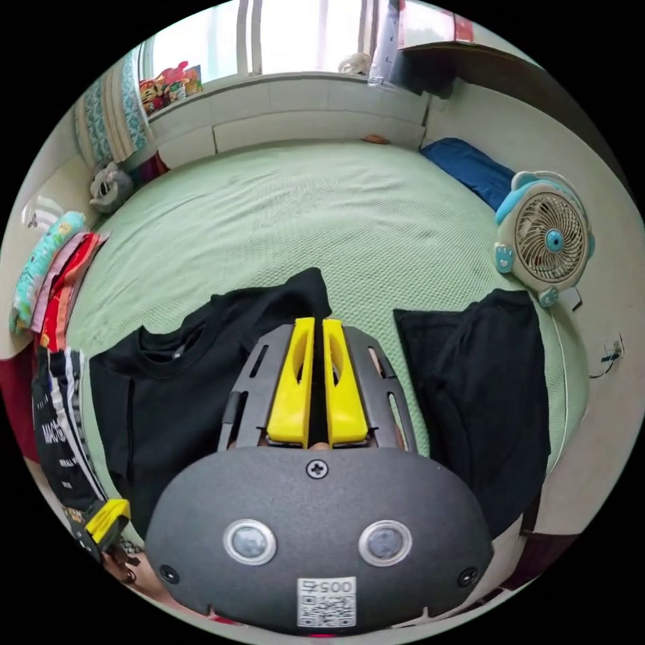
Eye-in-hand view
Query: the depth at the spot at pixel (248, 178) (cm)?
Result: It's about 47.0 cm away.
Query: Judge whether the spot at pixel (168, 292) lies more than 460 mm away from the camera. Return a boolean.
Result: False
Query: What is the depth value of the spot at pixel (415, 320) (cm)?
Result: Somewhere near 21.1 cm.
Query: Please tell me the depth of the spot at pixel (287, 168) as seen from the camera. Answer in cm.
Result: Roughly 49.5 cm.
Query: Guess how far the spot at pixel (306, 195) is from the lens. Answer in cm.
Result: About 39.2 cm.
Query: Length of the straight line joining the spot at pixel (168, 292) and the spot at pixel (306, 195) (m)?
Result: Just about 0.370 m.
